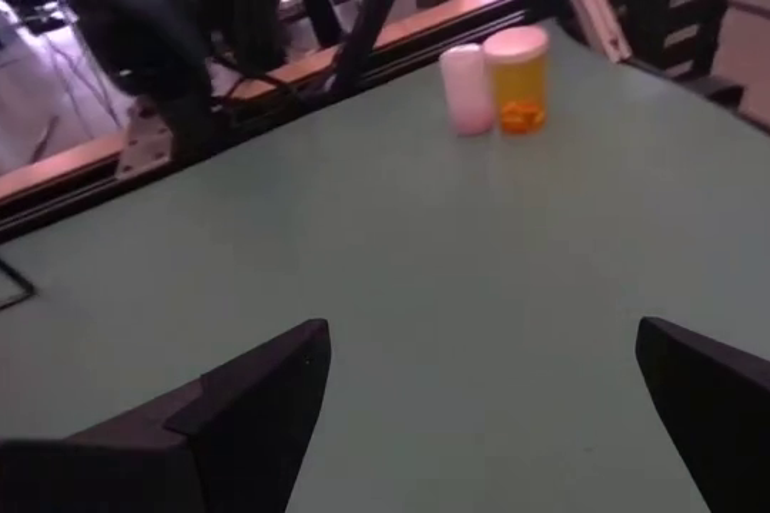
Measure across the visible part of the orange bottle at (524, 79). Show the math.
True size ≈ 3.9 cm
Edge pixels: (491, 79), (545, 79)
Size in the image = 545 − 491 = 54 px
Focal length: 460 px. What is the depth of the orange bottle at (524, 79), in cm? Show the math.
Depth = focal length × true size / size in the image = 460 × 3.9 / 54 = 33.2 cm
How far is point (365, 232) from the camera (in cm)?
31.9
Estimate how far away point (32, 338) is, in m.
0.32
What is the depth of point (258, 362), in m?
0.08
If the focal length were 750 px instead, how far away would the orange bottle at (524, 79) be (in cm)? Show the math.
Depth = focal length × true size / size in the image = 750 × 3.9 / 54 = 54.2 cm
